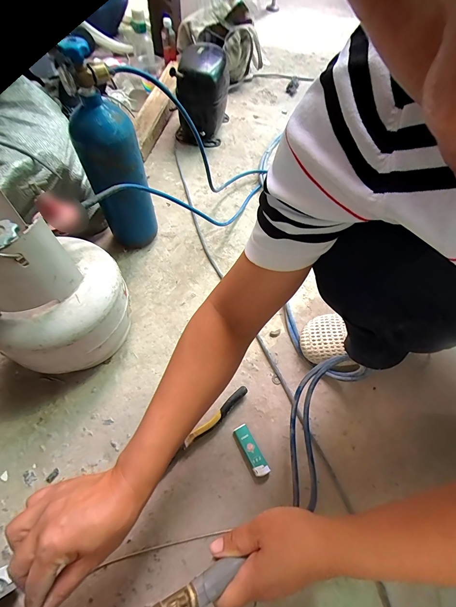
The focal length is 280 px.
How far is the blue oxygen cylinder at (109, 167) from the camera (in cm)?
56.2
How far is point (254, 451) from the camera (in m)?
0.46
